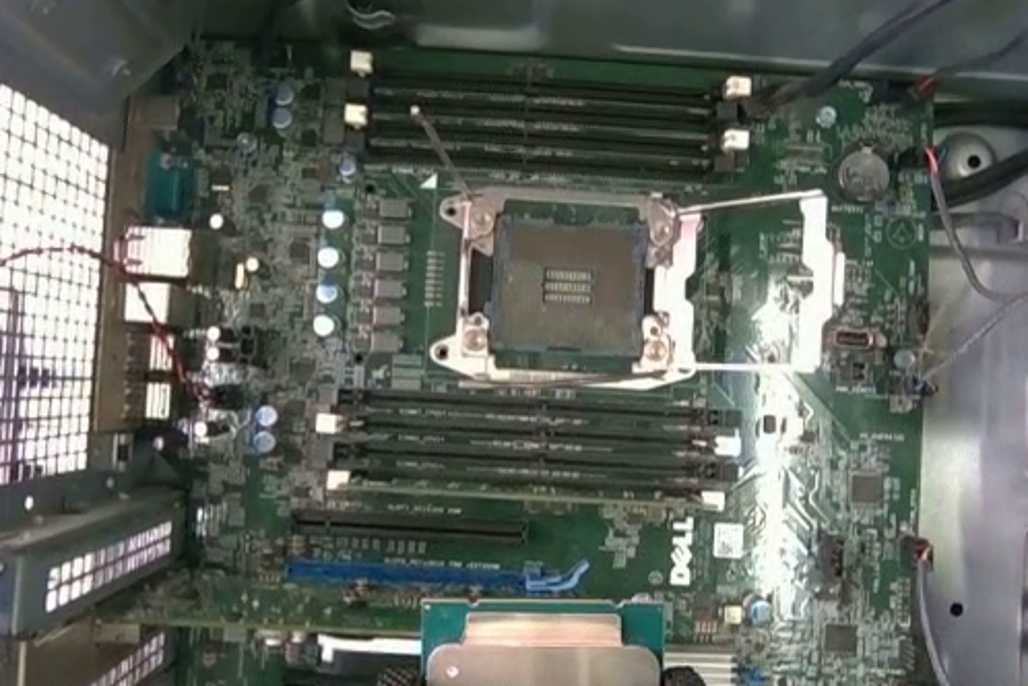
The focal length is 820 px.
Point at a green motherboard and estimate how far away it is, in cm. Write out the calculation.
Location: (550, 327)
Opposite edges: (197, 409), (919, 424)
Span in pixels = sqrt((919 - 197)^2 + (424 - 409)^2) = 722 px
Actual span: about 28.2 cm
Distance = focal length * actual span / span in pixels = 820 * 28.2 / 722 = 32.0 cm
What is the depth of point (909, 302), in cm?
32.2
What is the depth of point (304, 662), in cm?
31.2
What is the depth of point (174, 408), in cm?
30.4
